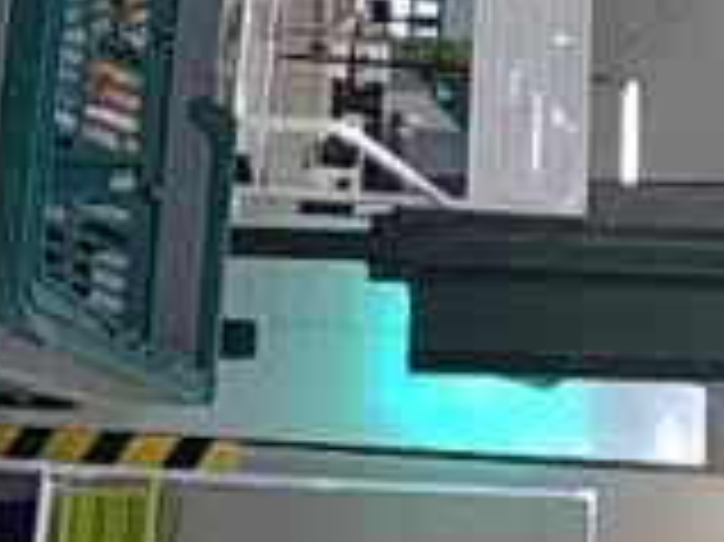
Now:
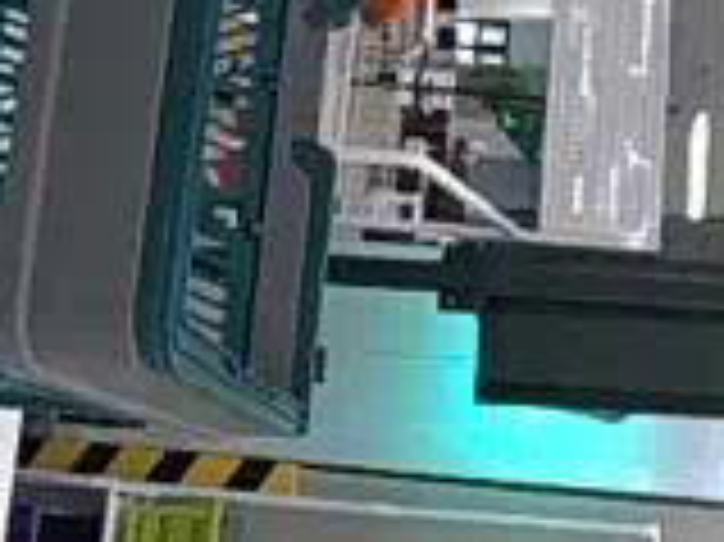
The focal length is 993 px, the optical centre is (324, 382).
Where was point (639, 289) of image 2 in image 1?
[566, 253]
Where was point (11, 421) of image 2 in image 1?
out of view
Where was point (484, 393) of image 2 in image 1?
[417, 363]
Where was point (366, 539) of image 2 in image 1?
[306, 514]
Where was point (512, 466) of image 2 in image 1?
[449, 436]
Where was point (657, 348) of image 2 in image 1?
[586, 312]
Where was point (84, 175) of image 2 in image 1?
out of view
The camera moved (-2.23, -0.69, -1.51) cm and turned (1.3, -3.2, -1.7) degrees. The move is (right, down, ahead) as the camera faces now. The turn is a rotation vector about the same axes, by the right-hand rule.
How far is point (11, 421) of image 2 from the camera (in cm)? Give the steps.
Same point in image 1: out of view, so can't triangulate
Depth ≈ 77.5 cm
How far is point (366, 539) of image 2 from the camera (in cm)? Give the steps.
Same point in image 1: (306, 514)
Lens distortion: small
Without the rotation = (306, 514) rotated by (-1.3, 3.2, 1.7) degrees = (357, 537)
Disparity in x = 357 − 366 = -9 px, too small to triangulate
Depth ≈ 228.9 cm
